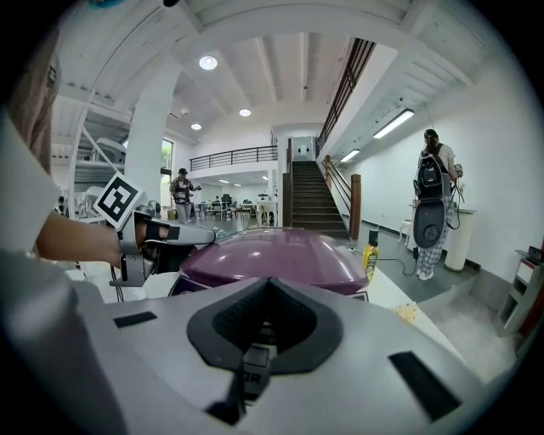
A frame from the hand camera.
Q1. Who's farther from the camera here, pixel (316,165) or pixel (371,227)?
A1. pixel (316,165)

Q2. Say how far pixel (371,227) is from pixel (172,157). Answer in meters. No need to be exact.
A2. 10.1

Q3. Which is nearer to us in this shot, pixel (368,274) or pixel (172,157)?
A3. pixel (368,274)

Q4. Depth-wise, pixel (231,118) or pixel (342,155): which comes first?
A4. pixel (342,155)

